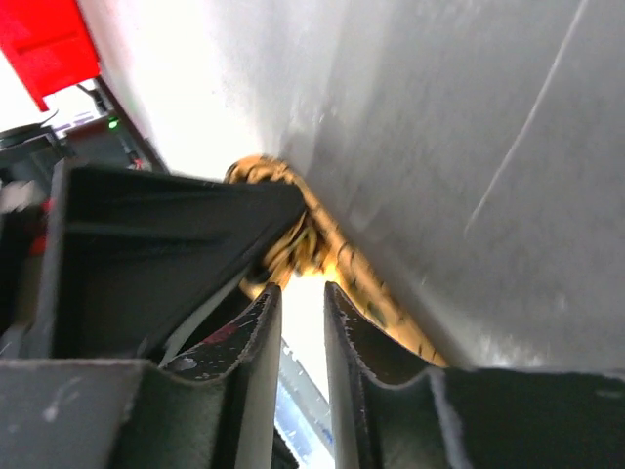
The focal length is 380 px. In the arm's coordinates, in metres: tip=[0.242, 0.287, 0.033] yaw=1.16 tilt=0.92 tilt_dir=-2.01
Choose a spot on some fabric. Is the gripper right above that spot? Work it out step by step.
Fabric: at (313, 248)
Going straight down, the gripper lands at: (327, 274)
Offset right in the picture ≈ -0.009 m
Offset up in the picture ≈ 0.008 m
Picture right, in the arm's axes = (cos(yaw), sin(yaw)) = (cos(1.16), sin(1.16)) = (0.399, 0.917)
Picture up, in the arm's axes = (-sin(yaw), cos(yaw)) = (-0.917, 0.399)
Move = offset right × picture right + offset up × picture up = -0.009 × (0.399, 0.917) + 0.008 × (-0.917, 0.399) = (-0.011, -0.005) m
Target = tip + move = (0.242, 0.287) + (-0.011, -0.005) = (0.231, 0.282) m
Distance to move = √((-0.011)² + (-0.005)²) = 0.012 m
Lined up (within 0.02 m)? 0.012 < 0.02, so yes
